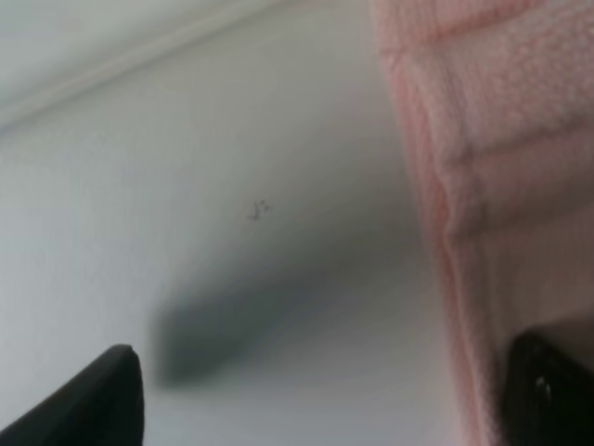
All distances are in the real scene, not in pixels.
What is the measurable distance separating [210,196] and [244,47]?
0.100 feet

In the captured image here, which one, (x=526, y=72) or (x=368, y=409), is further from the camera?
(x=368, y=409)

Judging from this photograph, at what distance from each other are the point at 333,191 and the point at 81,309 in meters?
0.06

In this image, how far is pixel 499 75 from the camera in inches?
4.14

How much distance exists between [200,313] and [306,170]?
0.04 m

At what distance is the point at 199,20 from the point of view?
105 mm

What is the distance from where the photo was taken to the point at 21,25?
10.4cm

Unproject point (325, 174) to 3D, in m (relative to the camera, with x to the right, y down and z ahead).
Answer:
(0.005, -0.011, 0.116)

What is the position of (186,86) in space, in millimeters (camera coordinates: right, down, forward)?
(-23, -27, 110)

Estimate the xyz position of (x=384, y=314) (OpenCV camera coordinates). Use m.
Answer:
(0.018, 0.020, 0.126)

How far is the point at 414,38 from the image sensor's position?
0.11 m

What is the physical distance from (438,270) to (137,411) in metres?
0.07

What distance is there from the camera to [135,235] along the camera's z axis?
0.12m

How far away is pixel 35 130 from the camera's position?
113mm

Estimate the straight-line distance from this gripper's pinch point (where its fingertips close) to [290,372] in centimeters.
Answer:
1.0

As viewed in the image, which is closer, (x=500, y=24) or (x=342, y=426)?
(x=500, y=24)

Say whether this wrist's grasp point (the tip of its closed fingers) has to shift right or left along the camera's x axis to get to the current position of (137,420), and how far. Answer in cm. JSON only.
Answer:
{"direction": "left", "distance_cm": 3.7}

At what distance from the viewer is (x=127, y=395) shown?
4.38 inches

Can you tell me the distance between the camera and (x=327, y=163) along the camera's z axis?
0.12m

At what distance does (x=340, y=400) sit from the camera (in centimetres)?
13.3

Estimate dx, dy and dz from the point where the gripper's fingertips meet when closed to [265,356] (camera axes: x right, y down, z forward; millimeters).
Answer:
(-12, 0, 6)

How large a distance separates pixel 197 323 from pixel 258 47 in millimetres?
61

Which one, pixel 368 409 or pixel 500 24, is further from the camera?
pixel 368 409
